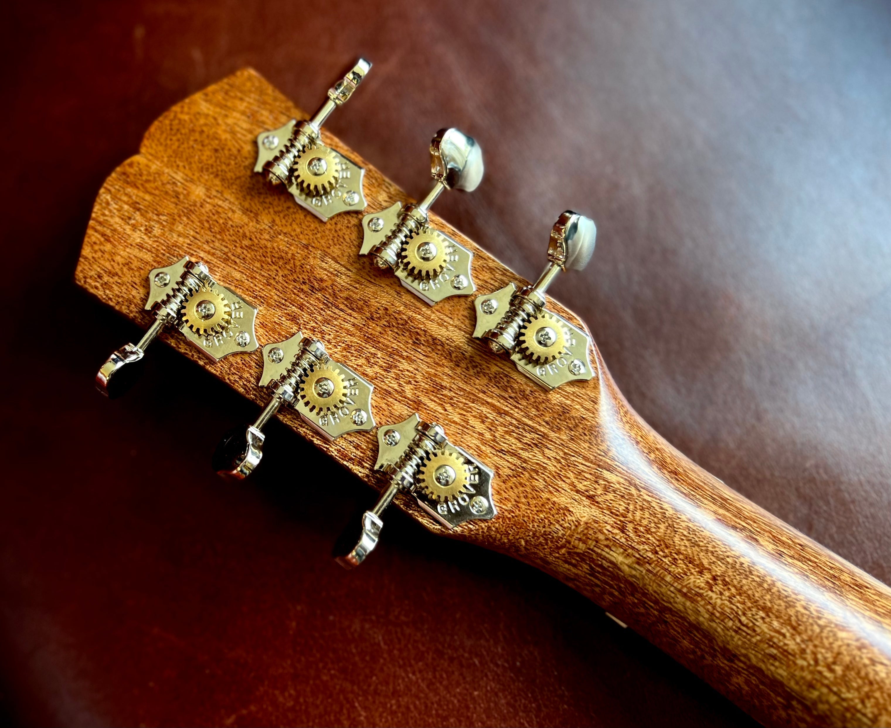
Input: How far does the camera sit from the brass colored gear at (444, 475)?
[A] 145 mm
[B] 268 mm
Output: [B]
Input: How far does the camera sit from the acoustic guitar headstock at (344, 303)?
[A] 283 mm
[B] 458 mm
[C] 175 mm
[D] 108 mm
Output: [A]
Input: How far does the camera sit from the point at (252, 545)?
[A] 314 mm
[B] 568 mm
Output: [A]
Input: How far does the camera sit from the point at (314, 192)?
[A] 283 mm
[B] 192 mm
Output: [A]
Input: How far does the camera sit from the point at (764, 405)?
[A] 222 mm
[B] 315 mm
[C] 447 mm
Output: [B]
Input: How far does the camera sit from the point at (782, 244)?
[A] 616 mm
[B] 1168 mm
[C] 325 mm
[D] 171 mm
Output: [C]
